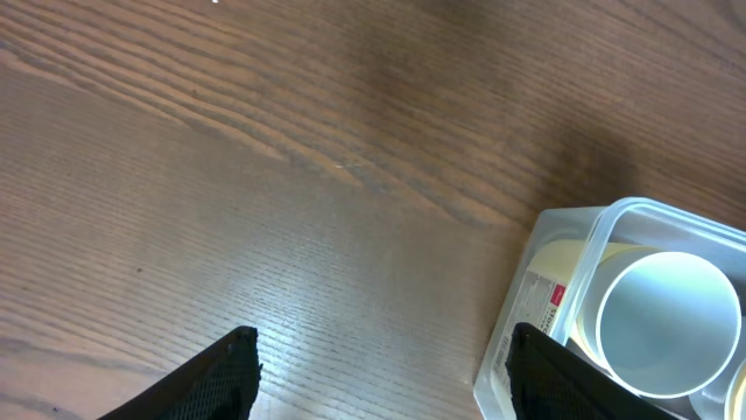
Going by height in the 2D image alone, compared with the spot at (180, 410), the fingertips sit higher.
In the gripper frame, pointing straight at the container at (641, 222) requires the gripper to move down.
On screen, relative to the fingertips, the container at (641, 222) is higher.
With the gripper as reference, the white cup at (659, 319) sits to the right.
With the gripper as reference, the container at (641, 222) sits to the right.
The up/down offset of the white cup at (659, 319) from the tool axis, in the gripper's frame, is 8.9 cm down.
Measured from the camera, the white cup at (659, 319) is 23.0 cm away.
